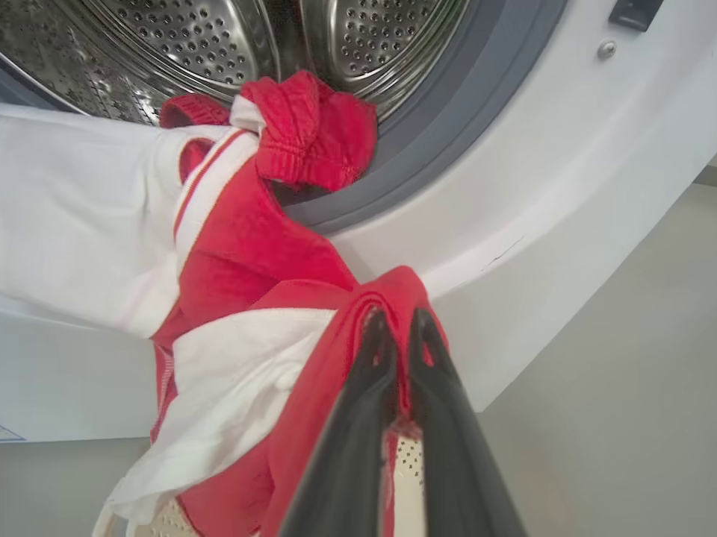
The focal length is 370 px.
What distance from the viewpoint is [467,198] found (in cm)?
23.5

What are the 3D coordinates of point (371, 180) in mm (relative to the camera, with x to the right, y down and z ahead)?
(8, -52, 219)

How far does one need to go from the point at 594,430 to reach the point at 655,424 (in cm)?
12.4

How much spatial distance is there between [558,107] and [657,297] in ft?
2.673

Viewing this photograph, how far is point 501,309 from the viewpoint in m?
0.300

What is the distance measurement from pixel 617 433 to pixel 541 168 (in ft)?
1.712

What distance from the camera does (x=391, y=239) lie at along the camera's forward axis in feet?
0.840

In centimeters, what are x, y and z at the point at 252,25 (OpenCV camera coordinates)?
(-13.4, -30.9, 48.3)

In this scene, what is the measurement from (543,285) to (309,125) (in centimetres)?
21.3

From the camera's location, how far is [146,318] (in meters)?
0.225

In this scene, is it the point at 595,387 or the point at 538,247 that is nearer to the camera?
the point at 538,247

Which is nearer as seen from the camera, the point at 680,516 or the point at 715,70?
the point at 715,70

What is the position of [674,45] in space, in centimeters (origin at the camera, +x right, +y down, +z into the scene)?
(16.0, -11.5, 16.5)

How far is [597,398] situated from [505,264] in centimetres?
46.8

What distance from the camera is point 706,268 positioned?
2.792ft

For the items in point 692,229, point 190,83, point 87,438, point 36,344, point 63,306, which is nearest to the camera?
point 63,306

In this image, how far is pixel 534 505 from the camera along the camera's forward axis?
43.0 cm

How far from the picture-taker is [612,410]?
534mm

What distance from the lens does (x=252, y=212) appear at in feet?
0.651

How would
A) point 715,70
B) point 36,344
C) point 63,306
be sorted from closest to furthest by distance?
1. point 715,70
2. point 63,306
3. point 36,344

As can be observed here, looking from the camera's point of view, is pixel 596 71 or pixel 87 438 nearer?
pixel 596 71

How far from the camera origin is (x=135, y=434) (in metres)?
0.418

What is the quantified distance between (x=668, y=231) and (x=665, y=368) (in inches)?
21.87
